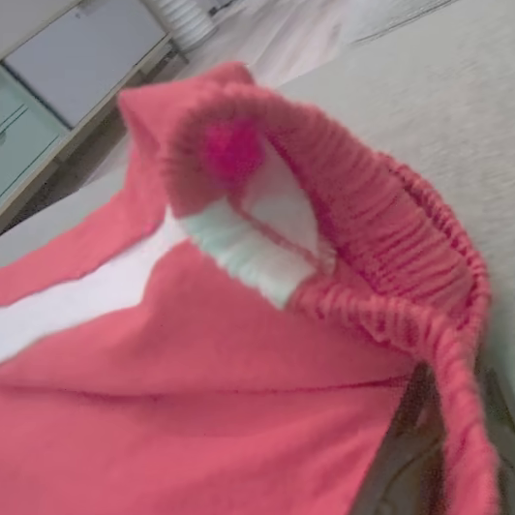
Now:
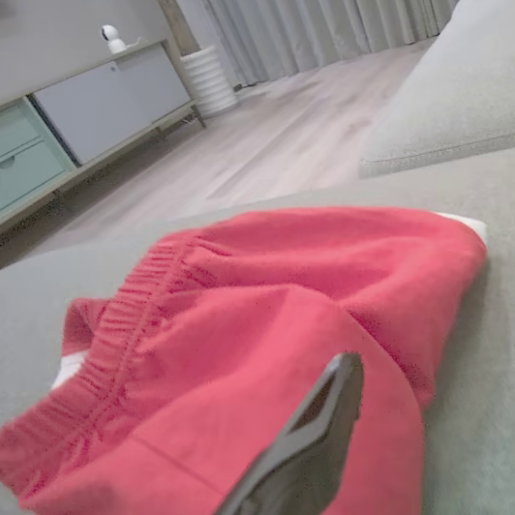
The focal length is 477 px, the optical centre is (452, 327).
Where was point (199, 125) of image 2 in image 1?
[182, 61]
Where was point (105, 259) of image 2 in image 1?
[61, 216]
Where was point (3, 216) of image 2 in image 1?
[11, 195]
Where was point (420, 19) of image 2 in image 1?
out of view
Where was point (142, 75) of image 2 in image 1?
[109, 16]
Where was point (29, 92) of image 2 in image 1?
[0, 58]
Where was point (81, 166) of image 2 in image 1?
[73, 128]
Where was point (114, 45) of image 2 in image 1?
out of view
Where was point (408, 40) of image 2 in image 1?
out of view
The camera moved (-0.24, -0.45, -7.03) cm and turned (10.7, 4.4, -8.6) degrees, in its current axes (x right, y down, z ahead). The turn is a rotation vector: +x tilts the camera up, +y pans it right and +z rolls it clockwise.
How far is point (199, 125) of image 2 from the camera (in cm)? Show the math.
In image 1: (182, 61)
Lens distortion: too large to triangulate
Estimated depth ≈ 279.4 cm
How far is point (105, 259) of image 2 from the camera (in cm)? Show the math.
In image 1: (61, 216)
Lens distortion: too large to triangulate
Estimated depth ≈ 39.3 cm
